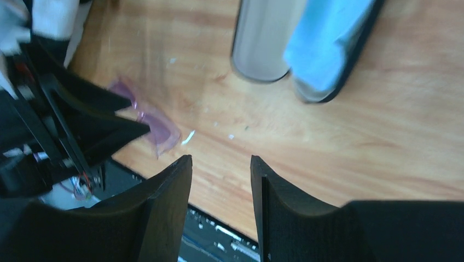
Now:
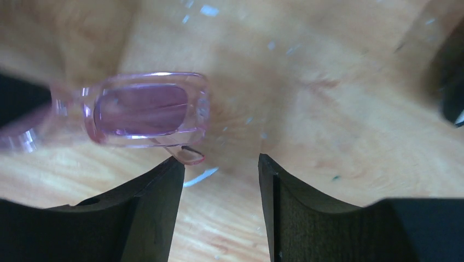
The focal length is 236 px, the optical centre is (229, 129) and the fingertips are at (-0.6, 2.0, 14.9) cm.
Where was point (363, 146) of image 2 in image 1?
[252, 106]
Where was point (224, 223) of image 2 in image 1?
[206, 163]
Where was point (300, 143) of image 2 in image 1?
[222, 110]
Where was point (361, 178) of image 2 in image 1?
[259, 126]
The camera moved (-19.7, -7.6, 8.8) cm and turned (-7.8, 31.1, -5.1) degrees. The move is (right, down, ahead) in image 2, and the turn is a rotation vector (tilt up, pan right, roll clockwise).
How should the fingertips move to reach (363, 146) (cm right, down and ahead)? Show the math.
In image 1: (252, 106)
Lens distortion: small
Corrected for the turn = (252, 106) rotated by (7.8, -31.1, 5.1) degrees = (119, 64)
Disparity in x = 119 - 363 = -244 px
Pixels from centre = 119 - 229 = -110 px
Depth = (focal length * move right - pixels from centre * move ahead) / disparity = (236 * (-19.7) - (-110) * 8.8) / (-244) = (-4649.2 - (-968)) / (-244) = -3681.2 / (-244) = 15.1 cm
Right of the camera = (x - centre x) * depth / focal length = (363 - 229) * 15.1 / 236 = 8.6 cm
Down from the camera = (y - centre y) * depth / focal length = (146 - 129) * 15.1 / 236 = 1.1 cm
Offset = (right, down, depth) - fingertips = (8.6, 1.1, 15.1) - (-0.6, 2.0, 14.9) = (9.2, -0.9, 0.2) cm
Between the fingers? no
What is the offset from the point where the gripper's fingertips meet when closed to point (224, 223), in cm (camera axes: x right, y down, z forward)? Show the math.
In image 1: (206, 163)
Lens distortion: small
Corrected for the turn = (206, 163) rotated by (7.8, -31.1, 5.1) degrees = (52, 125)
Disparity in x = 52 - 224 = -172 px
Pixels from centre = 52 - 229 = -177 px
Depth = (focal length * move right - pixels from centre * move ahead) / disparity = (236 * (-19.7) - (-177) * 8.8) / (-172) = (-4649.2 - (-1557.6)) / (-172) = -3091.6 / (-172) = 18.0 cm
Right of the camera = (x - centre x) * depth / focal length = (224 - 229) * 18.0 / 236 = -0.4 cm
Down from the camera = (y - centre y) * depth / focal length = (223 - 129) * 18.0 / 236 = 7.2 cm
Offset = (right, down, depth) - fingertips = (-0.4, 7.2, 18.0) - (-0.6, 2.0, 14.9) = (0.2, 5.2, 3.1) cm
Between the fingers? no
